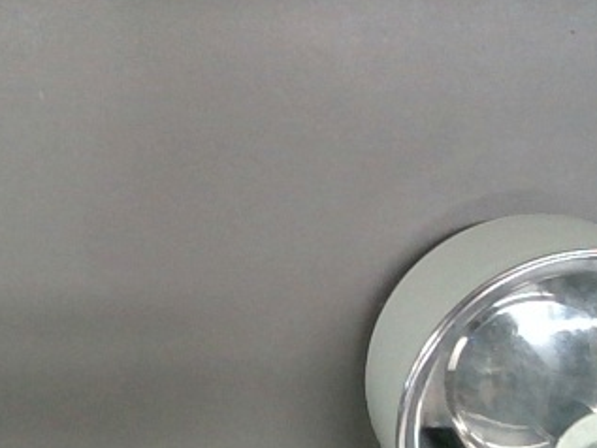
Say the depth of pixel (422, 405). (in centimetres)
Approximately 46.8 centimetres
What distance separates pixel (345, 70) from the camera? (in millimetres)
Approximately 554 millimetres
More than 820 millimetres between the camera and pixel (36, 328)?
No
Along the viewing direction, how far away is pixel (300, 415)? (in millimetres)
Approximately 598 millimetres
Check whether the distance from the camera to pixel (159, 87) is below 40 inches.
Yes
